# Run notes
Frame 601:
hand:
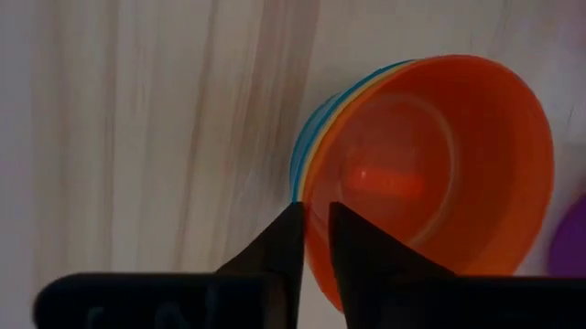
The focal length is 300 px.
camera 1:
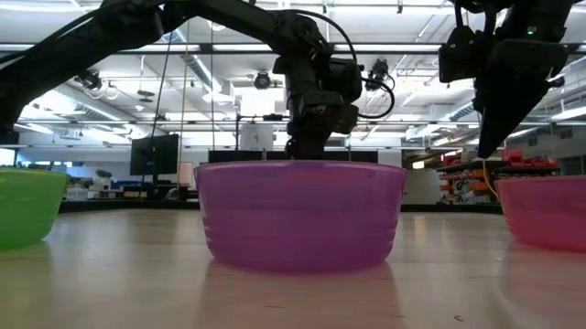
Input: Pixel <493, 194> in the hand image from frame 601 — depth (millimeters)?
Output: around 144 mm
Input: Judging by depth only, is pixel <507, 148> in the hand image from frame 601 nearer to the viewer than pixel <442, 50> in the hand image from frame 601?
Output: yep
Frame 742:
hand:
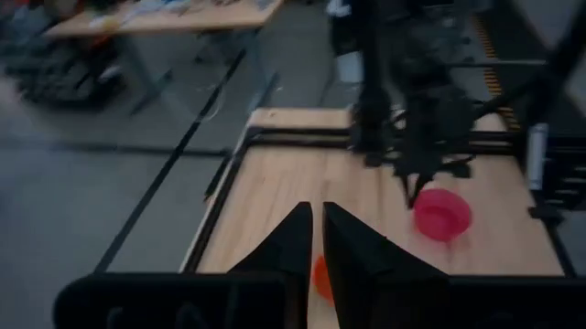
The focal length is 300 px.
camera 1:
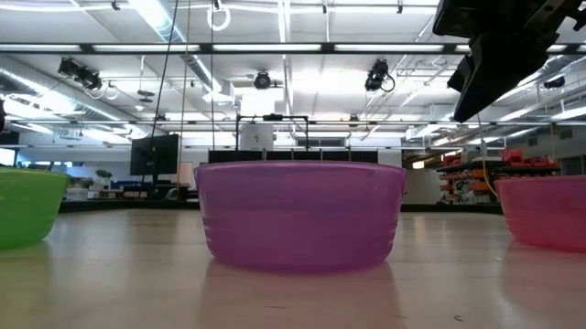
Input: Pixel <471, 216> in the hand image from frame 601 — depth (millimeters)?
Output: around 151 mm
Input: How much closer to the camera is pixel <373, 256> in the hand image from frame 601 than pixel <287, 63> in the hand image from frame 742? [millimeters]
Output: 3280 mm
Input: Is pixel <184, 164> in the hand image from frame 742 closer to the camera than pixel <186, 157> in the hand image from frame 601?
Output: nope
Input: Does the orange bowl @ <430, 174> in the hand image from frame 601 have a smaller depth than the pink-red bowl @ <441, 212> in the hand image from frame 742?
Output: yep
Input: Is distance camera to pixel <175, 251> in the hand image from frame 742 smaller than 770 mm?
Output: nope
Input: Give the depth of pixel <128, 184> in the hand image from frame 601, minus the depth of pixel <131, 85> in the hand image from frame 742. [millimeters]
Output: -3352 mm
